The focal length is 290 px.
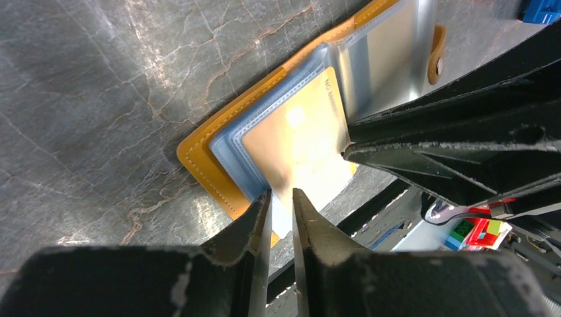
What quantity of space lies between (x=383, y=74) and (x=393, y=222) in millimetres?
230

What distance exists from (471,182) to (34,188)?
19.7 centimetres

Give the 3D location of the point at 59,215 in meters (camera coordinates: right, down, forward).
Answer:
(-0.075, 0.019, 0.095)

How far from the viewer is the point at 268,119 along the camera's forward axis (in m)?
0.123

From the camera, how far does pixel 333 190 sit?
7.28 inches

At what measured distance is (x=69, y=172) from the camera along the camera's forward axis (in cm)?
9.1

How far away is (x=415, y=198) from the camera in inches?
14.01

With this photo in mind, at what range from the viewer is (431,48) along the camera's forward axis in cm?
19.6

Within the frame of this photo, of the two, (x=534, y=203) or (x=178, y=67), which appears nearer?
(x=178, y=67)

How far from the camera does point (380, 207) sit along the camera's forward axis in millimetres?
302

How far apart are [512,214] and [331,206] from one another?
0.112 meters

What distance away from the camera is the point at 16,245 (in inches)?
3.57

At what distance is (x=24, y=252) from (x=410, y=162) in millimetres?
169

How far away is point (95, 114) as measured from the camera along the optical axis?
0.088 metres

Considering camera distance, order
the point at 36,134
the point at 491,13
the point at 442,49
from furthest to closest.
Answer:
1. the point at 491,13
2. the point at 442,49
3. the point at 36,134

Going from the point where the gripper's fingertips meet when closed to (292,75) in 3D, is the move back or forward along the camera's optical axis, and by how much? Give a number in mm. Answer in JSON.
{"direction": "back", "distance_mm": 24}

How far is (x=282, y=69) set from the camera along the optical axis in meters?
0.125

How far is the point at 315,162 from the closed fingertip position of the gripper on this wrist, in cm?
2.7

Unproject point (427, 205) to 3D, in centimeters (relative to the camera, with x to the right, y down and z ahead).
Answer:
(18.9, 6.0, 37.9)

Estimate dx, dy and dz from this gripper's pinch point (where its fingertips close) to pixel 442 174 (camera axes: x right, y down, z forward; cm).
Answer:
(9.2, -1.0, 1.4)

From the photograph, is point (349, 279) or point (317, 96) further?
point (317, 96)

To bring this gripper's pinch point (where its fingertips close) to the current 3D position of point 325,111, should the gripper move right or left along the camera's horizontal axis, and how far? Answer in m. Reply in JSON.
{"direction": "right", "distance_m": 0.022}

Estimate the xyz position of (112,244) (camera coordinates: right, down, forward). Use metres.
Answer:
(-0.069, 0.033, 0.113)

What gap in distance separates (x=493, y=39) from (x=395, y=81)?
0.625ft

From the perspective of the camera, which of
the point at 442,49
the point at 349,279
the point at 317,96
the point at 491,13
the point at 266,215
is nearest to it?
the point at 349,279

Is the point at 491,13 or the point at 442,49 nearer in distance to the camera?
the point at 442,49

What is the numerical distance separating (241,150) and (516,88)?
123 mm
